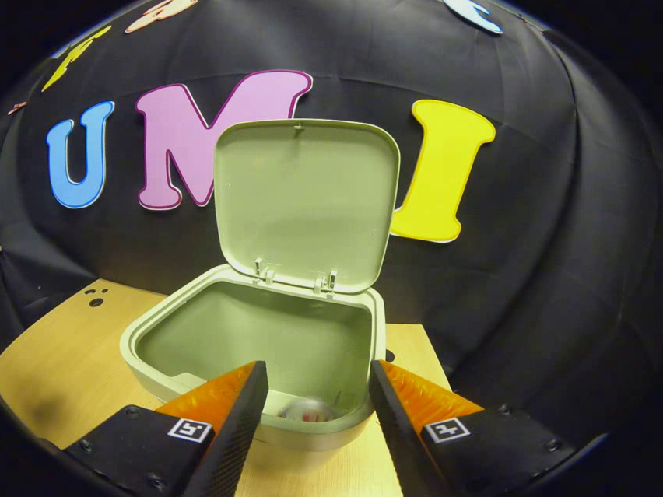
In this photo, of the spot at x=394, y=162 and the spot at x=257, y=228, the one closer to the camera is the spot at x=394, y=162.
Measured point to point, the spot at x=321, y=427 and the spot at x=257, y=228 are 23.9 cm apart.
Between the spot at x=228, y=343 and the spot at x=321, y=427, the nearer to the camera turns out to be the spot at x=321, y=427.
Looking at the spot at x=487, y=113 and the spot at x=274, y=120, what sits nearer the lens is the spot at x=274, y=120.
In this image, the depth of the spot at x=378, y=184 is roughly 22.8 cm.
